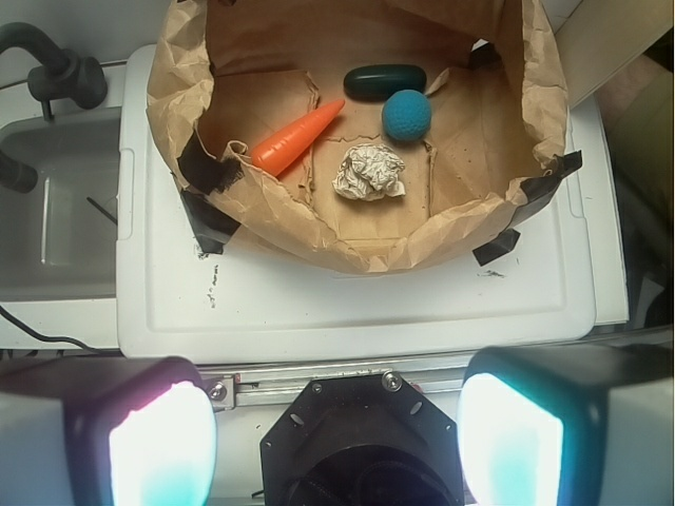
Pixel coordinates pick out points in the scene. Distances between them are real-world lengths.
* **dist point (435, 47) to point (419, 167):** 10.5cm
* **pixel of the white lid:** (349, 306)
* **depth reading for point (162, 63):** 19.7cm
